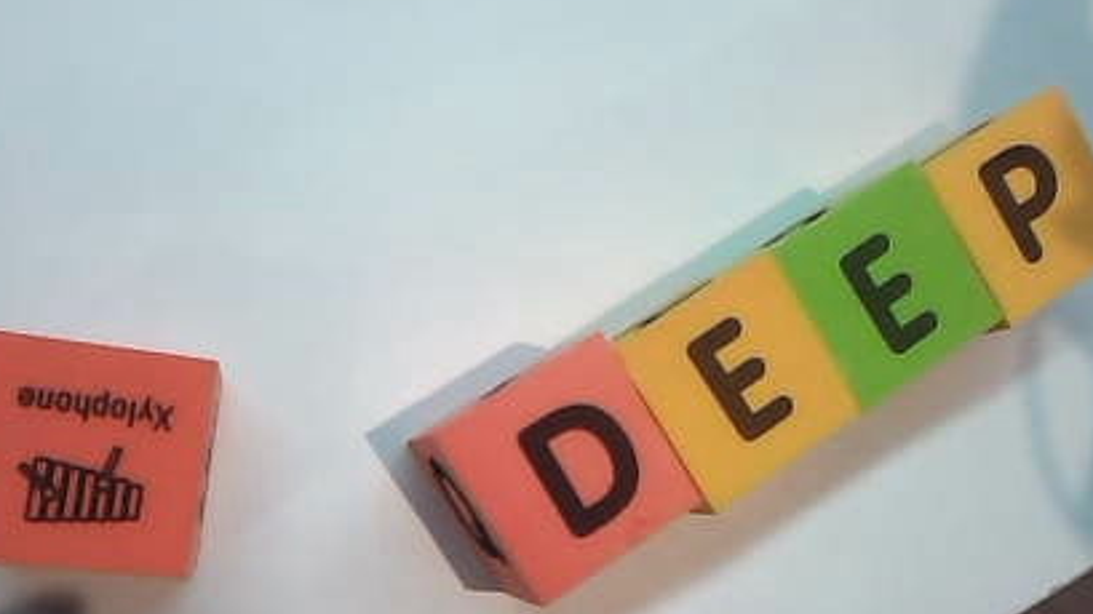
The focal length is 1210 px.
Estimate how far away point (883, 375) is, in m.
0.322
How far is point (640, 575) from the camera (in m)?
0.354
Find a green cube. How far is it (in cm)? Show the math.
Location: (885, 278)
Edges: (842, 203), (935, 362)
Size in the image = sqrt((935 - 842)**2 + (362 - 203)**2) = 184 px
True size ~ 5.0 cm
Depth = focal length * true size / size in the image = 1210 * 5.0 / 184 = 32.9 cm
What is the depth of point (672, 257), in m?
0.361
